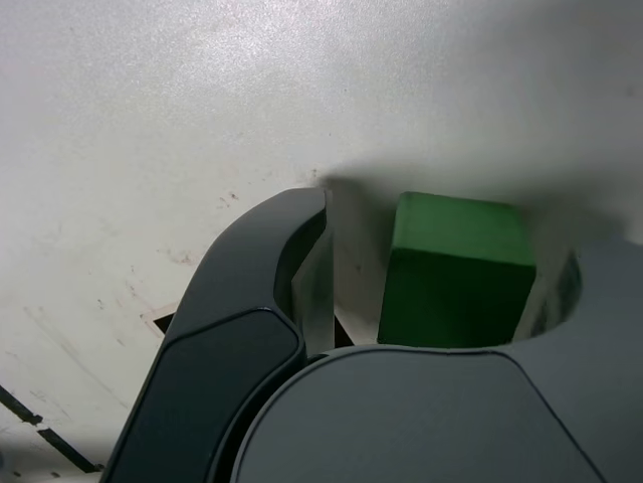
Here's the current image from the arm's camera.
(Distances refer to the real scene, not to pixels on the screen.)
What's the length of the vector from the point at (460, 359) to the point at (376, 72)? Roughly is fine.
~10 centimeters.
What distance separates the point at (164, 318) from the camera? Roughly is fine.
~21 centimeters.
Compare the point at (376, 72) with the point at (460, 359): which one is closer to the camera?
The point at (460, 359).
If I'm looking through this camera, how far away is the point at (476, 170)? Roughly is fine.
~14 centimeters.
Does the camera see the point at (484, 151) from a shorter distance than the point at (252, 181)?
Yep.
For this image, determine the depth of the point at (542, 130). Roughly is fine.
~12 centimeters.
